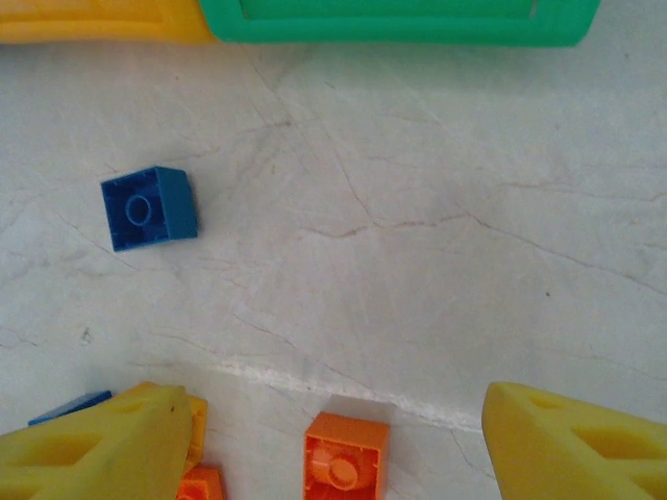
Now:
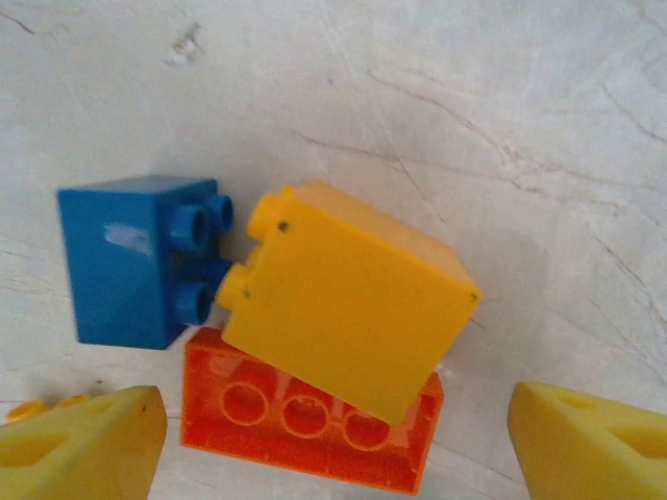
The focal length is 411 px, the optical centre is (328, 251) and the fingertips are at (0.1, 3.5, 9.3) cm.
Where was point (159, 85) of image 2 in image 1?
[80, 355]
